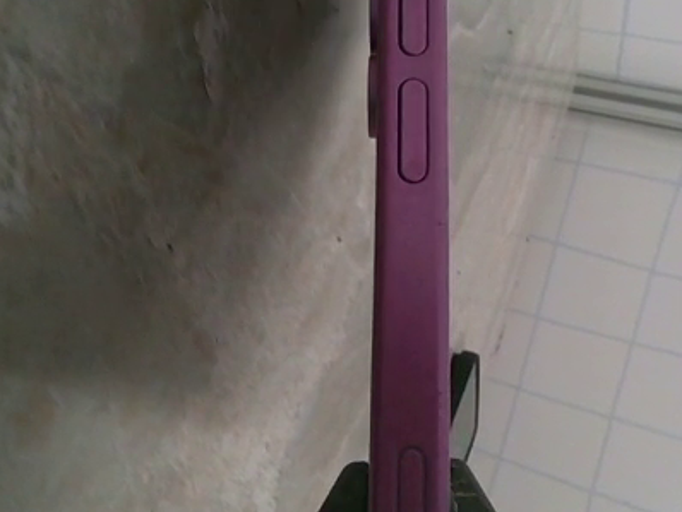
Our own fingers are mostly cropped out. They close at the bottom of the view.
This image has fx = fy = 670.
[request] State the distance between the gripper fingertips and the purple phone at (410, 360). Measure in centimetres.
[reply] roughly 3.4 cm
